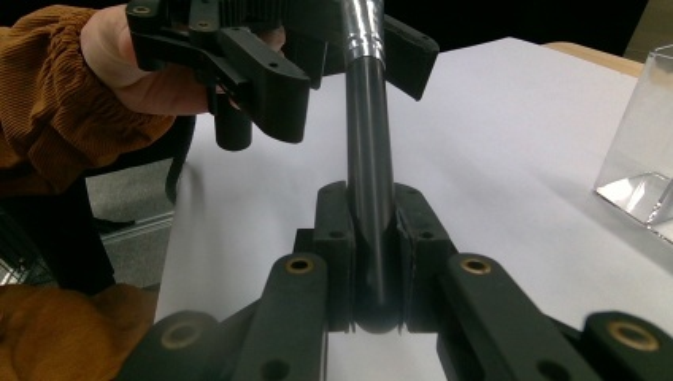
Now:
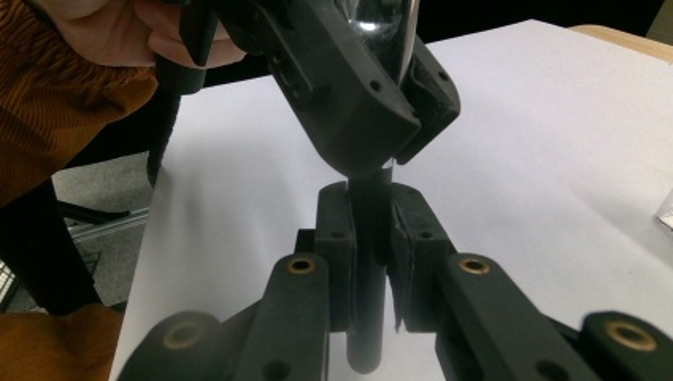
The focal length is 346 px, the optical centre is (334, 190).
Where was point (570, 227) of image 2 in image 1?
[527, 199]
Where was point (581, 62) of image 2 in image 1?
[549, 73]
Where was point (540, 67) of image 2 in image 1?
[513, 77]
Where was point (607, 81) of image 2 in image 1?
[568, 88]
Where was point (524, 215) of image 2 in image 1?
[490, 191]
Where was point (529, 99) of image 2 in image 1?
[502, 103]
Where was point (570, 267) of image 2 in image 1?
[524, 227]
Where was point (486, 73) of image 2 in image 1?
[466, 82]
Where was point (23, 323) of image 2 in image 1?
[64, 293]
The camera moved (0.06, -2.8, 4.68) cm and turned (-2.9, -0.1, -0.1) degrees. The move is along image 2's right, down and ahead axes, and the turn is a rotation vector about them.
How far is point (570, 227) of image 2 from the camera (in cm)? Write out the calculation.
Same point in image 1: (527, 199)
Lens distortion: small
With the camera's turn undone = (527, 199) rotated by (2.9, 0.1, 0.1) degrees = (528, 182)
Shift in y = 182 - 227 = -45 px
Pixels from centre = 182 - 190 = -8 px
Depth = (focal length * move down - pixels from centre * move ahead) / shift = (346 * (-2.8) - (-8) * 4.68) / (-45) = (-968.8 - (-37.44)) / (-45) = -931.36 / (-45) = 20.7 cm
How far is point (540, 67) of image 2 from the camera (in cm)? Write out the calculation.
Same point in image 1: (513, 77)
Lens distortion: small
With the camera's turn undone = (513, 77) rotated by (2.9, 0.1, 0.1) degrees = (517, 57)
Shift in x = 517 - 540 = -23 px
Pixels from centre = 517 - 334 = 183 px
Depth = (focal length * move right - pixels from centre * move ahead) / shift = (346 * 0.06 - 183 * 4.68) / (-23) = (20.76 - 856.44) / (-23) = -835.68 / (-23) = 36.3 cm
